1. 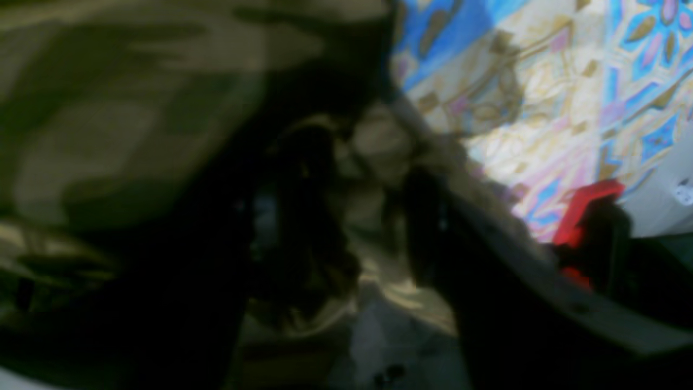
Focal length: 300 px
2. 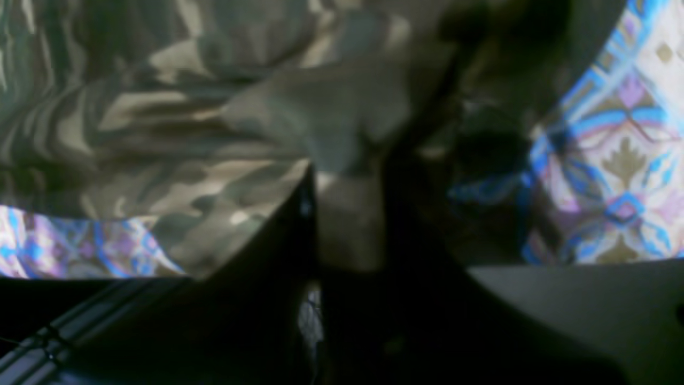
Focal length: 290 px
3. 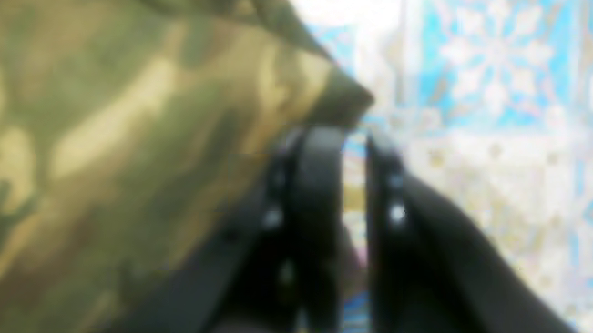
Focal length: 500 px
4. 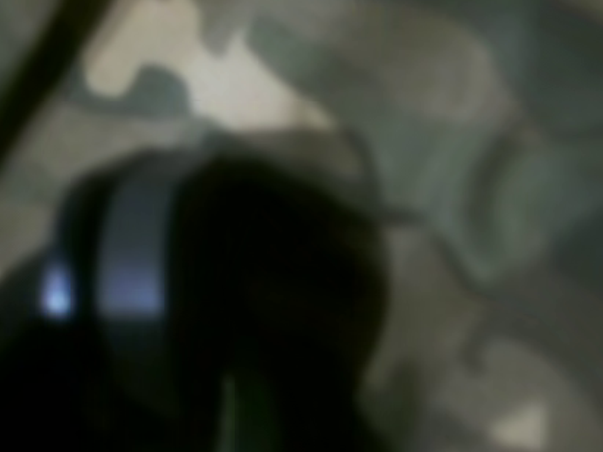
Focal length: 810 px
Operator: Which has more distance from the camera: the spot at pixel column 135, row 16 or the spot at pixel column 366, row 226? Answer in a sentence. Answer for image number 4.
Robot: The spot at pixel column 135, row 16 is more distant.
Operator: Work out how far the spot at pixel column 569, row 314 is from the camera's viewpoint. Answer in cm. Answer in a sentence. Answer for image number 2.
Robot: Its depth is about 14.3 centimeters.
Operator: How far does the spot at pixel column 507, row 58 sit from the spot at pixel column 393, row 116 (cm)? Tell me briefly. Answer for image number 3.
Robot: Somewhere around 6.7 centimeters.
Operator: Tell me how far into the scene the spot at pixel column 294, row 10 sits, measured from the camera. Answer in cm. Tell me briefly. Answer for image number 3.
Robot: Estimated at 23.6 centimeters.
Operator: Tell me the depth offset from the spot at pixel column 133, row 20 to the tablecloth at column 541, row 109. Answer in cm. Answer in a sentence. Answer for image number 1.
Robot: The tablecloth at column 541, row 109 is farther by 5.7 centimeters.
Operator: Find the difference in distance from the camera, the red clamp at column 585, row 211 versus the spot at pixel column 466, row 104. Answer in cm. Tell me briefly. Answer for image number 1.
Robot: Looks like 8.0 centimeters.
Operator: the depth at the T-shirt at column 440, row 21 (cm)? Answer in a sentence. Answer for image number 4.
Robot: I'd say 9.9 centimeters.
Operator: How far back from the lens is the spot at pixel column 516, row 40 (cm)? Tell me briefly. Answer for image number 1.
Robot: Approximately 11.1 centimeters.
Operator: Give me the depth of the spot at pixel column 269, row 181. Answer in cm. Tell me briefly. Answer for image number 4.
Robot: 9.8 centimeters.
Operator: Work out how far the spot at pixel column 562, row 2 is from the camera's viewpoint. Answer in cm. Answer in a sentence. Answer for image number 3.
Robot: I'd say 24.9 centimeters.
